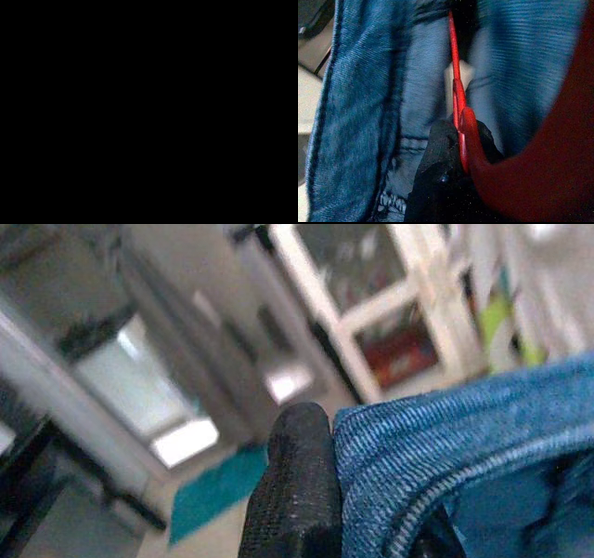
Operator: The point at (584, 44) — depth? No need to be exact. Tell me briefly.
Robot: It's about 7cm away.
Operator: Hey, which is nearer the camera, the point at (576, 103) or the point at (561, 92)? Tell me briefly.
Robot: The point at (576, 103) is closest.
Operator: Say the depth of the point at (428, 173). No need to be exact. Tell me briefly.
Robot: Roughly 6cm from the viewpoint.
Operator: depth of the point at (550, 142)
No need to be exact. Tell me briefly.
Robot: Around 6cm.
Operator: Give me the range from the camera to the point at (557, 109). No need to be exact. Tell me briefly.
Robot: I'd estimate 6cm.
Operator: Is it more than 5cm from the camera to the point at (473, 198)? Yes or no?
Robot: yes
